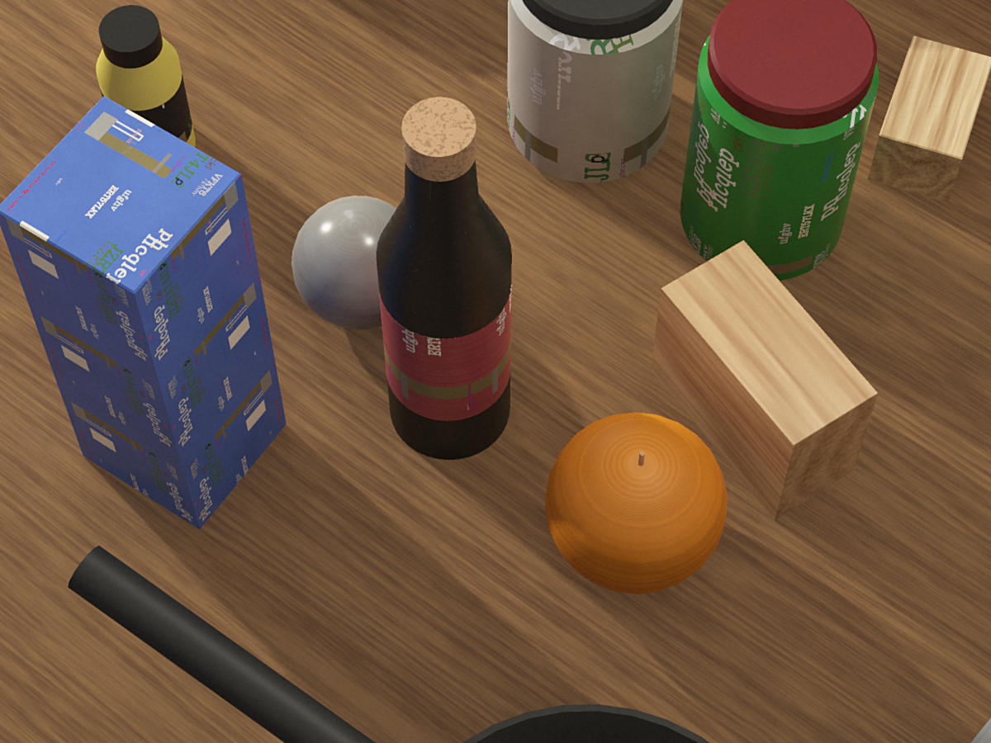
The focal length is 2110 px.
The estimated distance from the block at pixel 930,119 to the ball at pixel 342,261 is 316 mm.
The bottle at pixel 143,71 is at a depth of 1057 mm.
The camera is separated from pixel 64,584 by 1003 mm.
Relative to pixel 129,366, the block at pixel 930,119 is further back by 191 mm.
As far as I can tell, the ball at pixel 342,261 is 1022 mm from the camera.
As far as I can tell, pixel 909,258 is 1096 mm from the camera.
The distance between the lens and pixel 388,292 is 927 mm.
The camera depth at pixel 739,368 is 974 mm.
